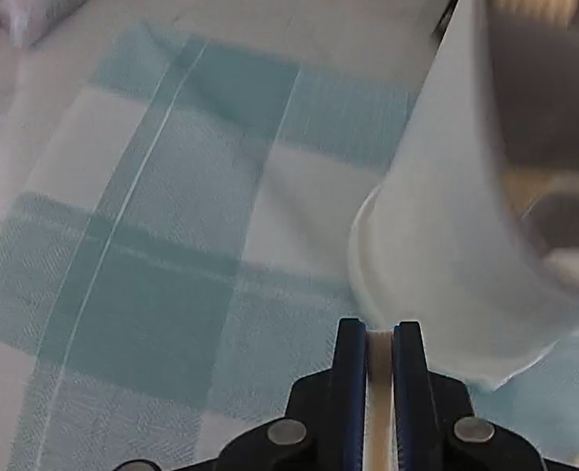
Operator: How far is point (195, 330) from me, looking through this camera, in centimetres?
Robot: 21.7 centimetres
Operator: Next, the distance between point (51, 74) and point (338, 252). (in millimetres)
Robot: 786 millimetres
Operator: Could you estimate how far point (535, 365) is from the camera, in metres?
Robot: 0.232 metres
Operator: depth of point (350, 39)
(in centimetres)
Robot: 97.5 centimetres
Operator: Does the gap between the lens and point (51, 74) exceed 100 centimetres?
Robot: No
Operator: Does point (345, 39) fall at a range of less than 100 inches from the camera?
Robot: Yes
